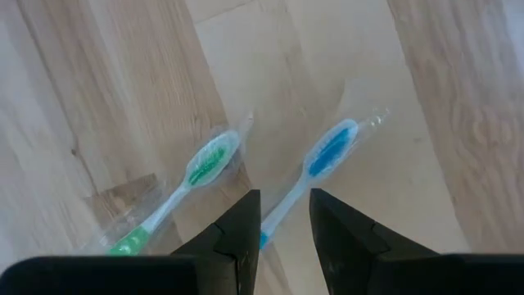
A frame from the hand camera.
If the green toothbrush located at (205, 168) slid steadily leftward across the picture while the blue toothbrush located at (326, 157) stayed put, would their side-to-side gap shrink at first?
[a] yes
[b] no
b
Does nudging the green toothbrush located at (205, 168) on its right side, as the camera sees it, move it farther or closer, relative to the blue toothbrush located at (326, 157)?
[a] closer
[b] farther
b
